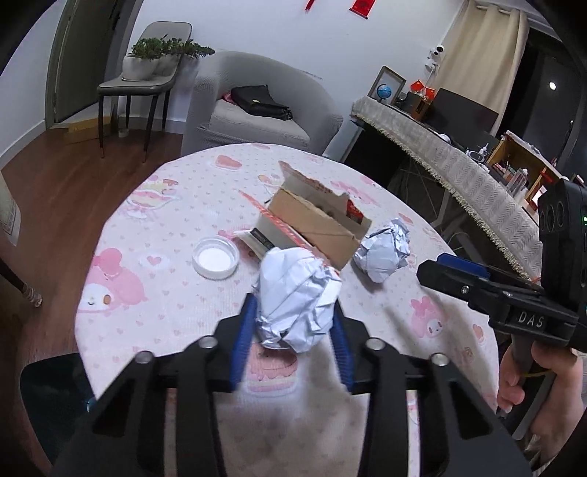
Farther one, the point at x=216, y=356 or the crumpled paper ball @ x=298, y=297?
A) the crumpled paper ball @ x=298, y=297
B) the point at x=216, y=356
A
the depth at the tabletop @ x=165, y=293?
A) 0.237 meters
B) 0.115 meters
B
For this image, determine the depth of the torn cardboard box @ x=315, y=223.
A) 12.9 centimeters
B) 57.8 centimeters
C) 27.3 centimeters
A
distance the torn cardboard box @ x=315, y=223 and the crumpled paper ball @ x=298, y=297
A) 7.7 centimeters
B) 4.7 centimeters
B
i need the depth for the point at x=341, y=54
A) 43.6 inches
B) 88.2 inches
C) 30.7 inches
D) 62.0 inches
A
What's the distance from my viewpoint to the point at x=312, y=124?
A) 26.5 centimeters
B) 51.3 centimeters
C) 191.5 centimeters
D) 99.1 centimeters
D
